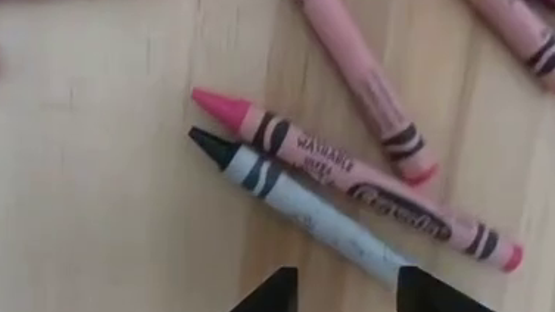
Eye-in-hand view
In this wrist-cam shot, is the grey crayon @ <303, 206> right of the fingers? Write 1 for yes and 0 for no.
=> 0
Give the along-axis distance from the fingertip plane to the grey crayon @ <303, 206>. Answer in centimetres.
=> 1.2
